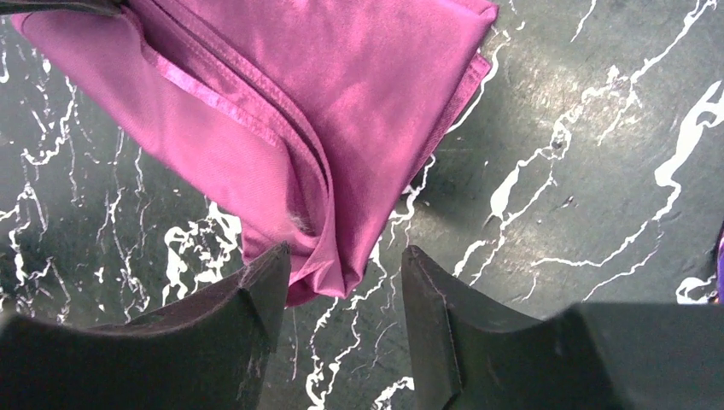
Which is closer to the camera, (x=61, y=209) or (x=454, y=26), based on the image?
(x=454, y=26)

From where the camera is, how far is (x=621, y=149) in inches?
6.67

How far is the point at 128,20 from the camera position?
212 millimetres

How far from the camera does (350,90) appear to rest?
196 millimetres

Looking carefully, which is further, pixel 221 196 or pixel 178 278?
pixel 178 278

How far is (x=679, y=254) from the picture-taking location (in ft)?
0.57

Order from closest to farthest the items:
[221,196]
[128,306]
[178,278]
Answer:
[221,196], [178,278], [128,306]

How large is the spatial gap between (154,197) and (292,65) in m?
0.15

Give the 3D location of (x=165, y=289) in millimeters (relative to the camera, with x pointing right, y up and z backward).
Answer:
(-156, -63, -290)

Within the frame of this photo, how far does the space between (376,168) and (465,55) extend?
0.07 metres

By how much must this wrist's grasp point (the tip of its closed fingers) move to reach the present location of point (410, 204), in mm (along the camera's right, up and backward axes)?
(34, 20, -59)

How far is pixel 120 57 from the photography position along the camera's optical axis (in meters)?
0.22

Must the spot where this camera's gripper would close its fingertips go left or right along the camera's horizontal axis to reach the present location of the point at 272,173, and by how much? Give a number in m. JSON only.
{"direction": "left", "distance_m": 0.045}

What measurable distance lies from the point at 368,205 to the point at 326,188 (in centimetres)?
2.5

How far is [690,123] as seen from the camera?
0.16m

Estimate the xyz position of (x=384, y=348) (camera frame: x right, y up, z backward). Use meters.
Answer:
(0.014, -0.092, -0.244)

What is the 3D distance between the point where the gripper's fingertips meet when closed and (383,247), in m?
0.07

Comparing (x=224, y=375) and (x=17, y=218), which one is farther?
(x=17, y=218)

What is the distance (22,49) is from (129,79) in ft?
0.38

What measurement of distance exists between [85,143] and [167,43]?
119 mm

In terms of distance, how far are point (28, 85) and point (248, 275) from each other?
11.36 inches

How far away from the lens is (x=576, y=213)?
0.602ft

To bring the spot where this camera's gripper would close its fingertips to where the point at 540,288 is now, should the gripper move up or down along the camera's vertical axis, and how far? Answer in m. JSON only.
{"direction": "down", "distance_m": 0.026}

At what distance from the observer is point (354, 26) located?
0.19 m

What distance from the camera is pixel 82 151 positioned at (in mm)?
273

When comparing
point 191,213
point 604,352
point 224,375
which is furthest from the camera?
point 191,213

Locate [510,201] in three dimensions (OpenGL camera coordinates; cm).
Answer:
(7.6, 0.4, -19.2)
